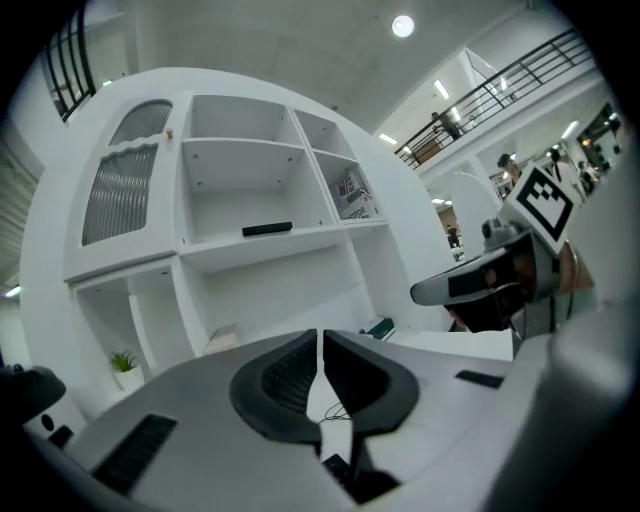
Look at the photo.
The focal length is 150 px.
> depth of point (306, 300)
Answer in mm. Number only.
625
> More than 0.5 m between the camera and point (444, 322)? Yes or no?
Yes
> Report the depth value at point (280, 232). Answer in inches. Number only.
13.6
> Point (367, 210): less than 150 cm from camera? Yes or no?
Yes
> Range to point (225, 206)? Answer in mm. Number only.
520
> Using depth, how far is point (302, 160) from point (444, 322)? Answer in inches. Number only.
67.1
